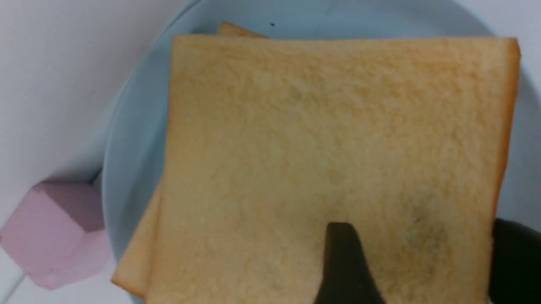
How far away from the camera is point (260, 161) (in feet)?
0.429

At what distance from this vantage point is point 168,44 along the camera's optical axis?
0.179 m

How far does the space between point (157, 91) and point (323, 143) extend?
94mm

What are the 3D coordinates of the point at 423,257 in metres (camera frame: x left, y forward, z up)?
(-0.045, 0.115, -0.030)

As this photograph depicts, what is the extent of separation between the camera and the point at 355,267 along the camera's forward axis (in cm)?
9.1

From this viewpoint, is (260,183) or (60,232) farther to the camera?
(60,232)

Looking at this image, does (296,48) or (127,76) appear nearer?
(296,48)

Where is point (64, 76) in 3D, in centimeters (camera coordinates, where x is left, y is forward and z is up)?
(8.3, 15.3, 3.2)

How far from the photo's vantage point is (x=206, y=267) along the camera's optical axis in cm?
13.5

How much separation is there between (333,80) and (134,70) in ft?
0.338

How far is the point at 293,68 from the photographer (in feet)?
0.420

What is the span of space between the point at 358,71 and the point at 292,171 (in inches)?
1.52

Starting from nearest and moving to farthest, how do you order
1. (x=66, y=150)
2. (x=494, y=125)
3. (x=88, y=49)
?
(x=494, y=125) → (x=88, y=49) → (x=66, y=150)

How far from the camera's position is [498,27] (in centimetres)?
16.7

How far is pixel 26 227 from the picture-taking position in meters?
0.170

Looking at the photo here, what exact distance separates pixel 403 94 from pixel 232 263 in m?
0.079

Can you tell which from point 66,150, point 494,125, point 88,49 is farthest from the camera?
point 66,150

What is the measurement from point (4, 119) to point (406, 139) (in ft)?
0.471

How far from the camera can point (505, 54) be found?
112 mm

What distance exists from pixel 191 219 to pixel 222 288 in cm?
2.6

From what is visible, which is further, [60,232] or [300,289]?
[60,232]

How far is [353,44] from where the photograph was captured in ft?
0.403

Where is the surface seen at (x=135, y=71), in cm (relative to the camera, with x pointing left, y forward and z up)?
(6.4, 18.0, 4.0)
